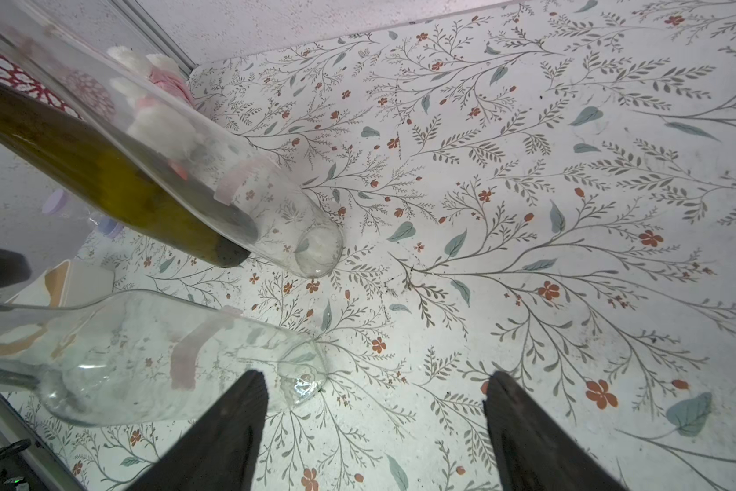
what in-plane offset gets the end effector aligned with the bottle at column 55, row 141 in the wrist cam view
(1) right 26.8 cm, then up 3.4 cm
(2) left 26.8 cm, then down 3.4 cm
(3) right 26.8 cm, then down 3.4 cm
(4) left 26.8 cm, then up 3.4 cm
(4)
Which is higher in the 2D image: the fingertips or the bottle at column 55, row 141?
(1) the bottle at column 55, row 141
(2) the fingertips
(1)
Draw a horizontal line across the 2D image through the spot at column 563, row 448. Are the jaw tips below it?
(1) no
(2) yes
(1)
